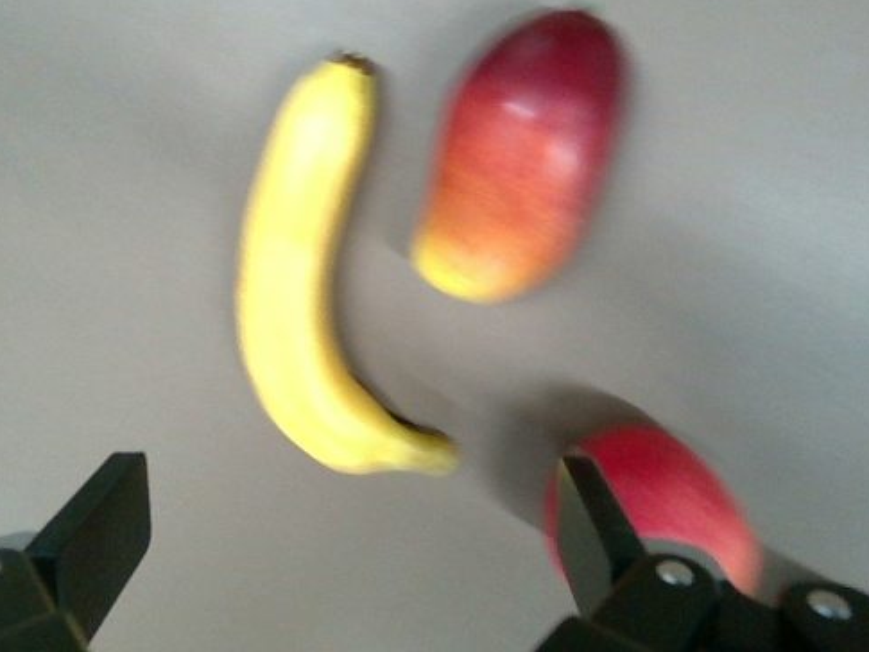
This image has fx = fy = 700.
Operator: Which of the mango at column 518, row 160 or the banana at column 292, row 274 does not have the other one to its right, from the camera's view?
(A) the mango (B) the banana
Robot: (A)
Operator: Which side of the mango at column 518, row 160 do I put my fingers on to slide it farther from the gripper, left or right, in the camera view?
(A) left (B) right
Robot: (A)
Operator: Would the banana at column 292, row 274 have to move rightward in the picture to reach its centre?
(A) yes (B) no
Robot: (A)
